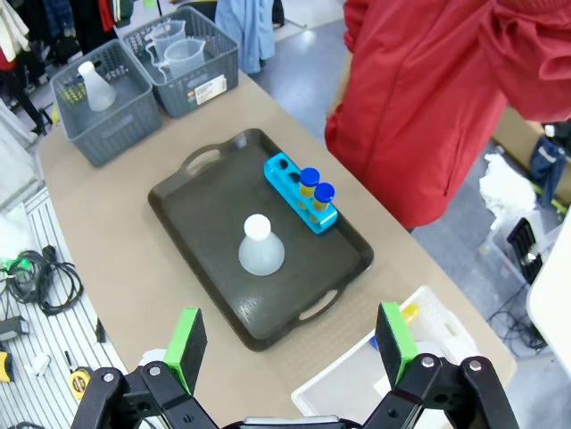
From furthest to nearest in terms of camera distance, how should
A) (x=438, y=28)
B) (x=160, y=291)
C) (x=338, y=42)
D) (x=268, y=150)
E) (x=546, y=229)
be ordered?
1. (x=338, y=42)
2. (x=546, y=229)
3. (x=268, y=150)
4. (x=160, y=291)
5. (x=438, y=28)

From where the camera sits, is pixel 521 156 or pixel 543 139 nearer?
pixel 543 139

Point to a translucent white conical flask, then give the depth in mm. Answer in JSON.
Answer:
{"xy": [260, 248], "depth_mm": 512}

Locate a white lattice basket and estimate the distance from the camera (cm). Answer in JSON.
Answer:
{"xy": [357, 384], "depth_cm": 50.9}

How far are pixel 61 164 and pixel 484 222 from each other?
201.2 centimetres

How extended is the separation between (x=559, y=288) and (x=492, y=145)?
168.4cm

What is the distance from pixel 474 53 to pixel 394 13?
0.473ft

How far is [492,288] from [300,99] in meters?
1.63

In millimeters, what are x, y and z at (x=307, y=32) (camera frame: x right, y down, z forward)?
(171, -1527, 2329)

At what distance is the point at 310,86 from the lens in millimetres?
2052

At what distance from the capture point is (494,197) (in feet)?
5.34

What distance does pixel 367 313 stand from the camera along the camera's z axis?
1.841ft

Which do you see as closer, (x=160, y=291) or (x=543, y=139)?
(x=160, y=291)

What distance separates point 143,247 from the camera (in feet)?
1.99

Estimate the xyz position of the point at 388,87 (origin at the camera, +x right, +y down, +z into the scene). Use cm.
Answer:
(18.3, -23.8, 52.6)

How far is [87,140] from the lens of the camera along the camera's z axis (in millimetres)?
592

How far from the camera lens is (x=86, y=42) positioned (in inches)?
54.59

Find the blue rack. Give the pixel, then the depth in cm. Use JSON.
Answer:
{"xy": [294, 187], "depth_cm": 59.6}

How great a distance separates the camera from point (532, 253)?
1354 millimetres

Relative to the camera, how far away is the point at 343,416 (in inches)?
19.11
